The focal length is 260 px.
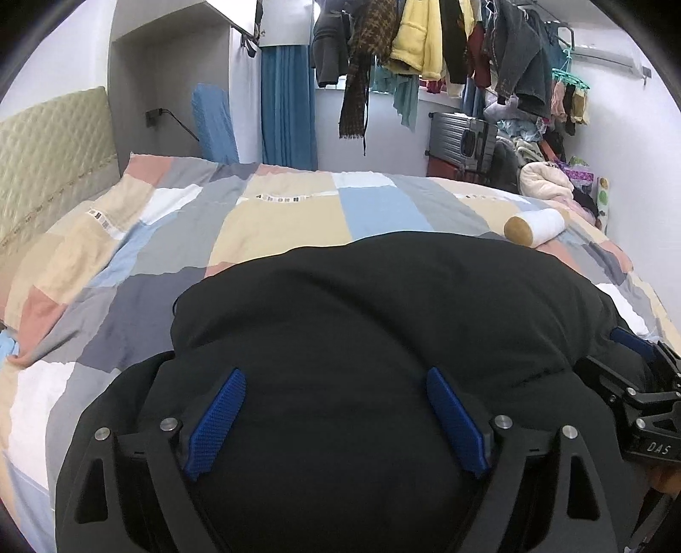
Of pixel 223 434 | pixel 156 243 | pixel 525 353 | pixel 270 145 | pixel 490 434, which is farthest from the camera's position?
pixel 270 145

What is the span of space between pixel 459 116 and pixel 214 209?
69.69 inches

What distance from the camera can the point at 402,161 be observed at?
2.008 metres

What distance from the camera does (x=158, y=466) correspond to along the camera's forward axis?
0.047 m

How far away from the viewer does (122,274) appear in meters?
0.338

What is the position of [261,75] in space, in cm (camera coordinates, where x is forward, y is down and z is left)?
(130.9, -155.8, 53.0)

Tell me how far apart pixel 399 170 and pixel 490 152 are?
2.767ft

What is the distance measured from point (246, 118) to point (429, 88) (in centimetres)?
138.7

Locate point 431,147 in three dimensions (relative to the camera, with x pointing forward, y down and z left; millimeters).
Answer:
(1844, -1251, -790)

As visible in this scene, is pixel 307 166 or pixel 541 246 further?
pixel 307 166

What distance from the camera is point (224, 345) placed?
0.134 meters

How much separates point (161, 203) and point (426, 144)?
211.7 cm

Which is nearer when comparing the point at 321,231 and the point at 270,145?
the point at 321,231

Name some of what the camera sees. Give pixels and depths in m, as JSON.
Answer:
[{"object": "patchwork bed cover", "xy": [272, 221], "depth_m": 0.461}, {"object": "grey suitcase", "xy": [463, 136], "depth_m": 1.403}, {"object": "large black padded garment", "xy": [383, 323], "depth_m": 0.140}]

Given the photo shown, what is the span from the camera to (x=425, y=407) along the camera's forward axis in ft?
0.338

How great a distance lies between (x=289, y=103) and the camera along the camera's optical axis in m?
1.499

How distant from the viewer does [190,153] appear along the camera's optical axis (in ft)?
3.437

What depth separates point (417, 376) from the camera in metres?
0.119
